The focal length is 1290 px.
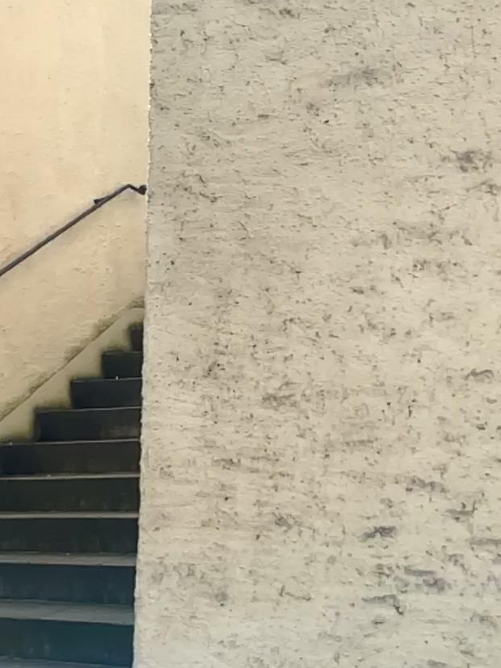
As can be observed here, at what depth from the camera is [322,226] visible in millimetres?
3221

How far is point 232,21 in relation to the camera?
3.35 meters

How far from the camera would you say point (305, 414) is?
3156mm

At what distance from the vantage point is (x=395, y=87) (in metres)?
3.24

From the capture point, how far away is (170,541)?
315 cm

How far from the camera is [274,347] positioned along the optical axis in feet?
10.5

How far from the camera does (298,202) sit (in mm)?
3243

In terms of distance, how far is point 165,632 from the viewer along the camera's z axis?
3118 mm

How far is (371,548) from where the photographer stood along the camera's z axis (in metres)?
3.08
